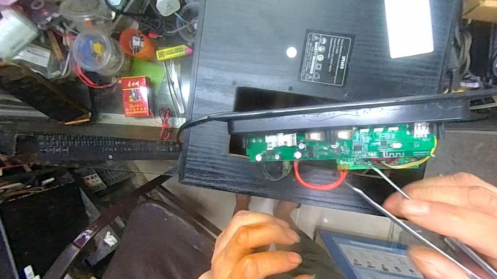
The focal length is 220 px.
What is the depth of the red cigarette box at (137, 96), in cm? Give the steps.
Edge pixels: (136, 76), (136, 117)
Physical span ≈ 9.0 cm
Span in pixels = 117 − 76 = 41 px
Distance from the camera = focal length × physical span ÷ span in pixels = 220 × 9.0 ÷ 41 = 48.3 cm
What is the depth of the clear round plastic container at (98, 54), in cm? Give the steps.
Edge pixels: (72, 53), (124, 54)
Physical span ≈ 10.5 cm
Span in pixels = √((124 − 72)² + (54 − 53)²) = 52 px
Distance from the camera = focal length × physical span ÷ span in pixels = 220 × 10.5 ÷ 52 = 44.4 cm
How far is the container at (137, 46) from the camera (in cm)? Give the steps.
Edge pixels: (119, 37), (155, 50)
Physical span ≈ 8.2 cm
Span in pixels = √((155 − 119)² + (50 − 37)²) = 38 px
Distance from the camera = focal length × physical span ÷ span in pixels = 220 × 8.2 ÷ 38 = 47.5 cm
